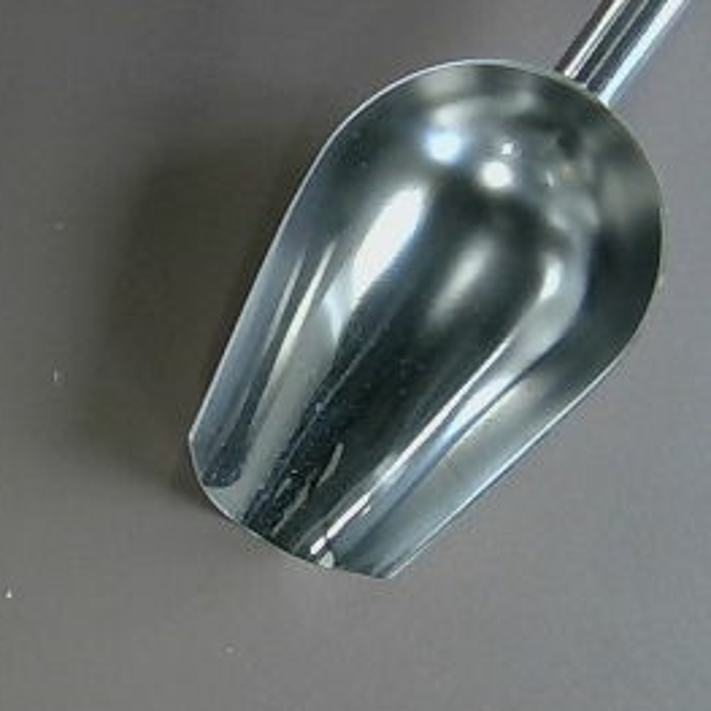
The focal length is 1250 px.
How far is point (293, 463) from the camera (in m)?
0.346
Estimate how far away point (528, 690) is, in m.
0.369
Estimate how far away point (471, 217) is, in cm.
33.9
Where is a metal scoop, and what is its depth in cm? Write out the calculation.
Pixel: (458, 274)
Edge pixels: (392, 84), (662, 227)
Span in the image = √((662 - 392)² + (227 - 84)²) = 306 px
Real span ≈ 7.9 cm
Distance from the camera = focal length × real span / span in the image = 1250 × 7.9 / 306 = 32.3 cm
